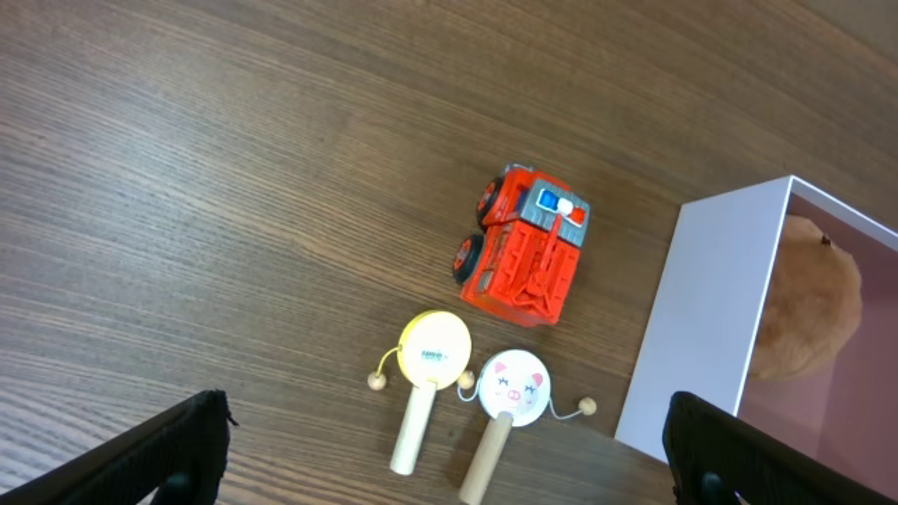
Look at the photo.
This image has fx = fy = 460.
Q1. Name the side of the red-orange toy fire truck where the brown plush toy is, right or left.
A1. Right.

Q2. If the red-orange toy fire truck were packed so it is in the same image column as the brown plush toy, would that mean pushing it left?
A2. No.

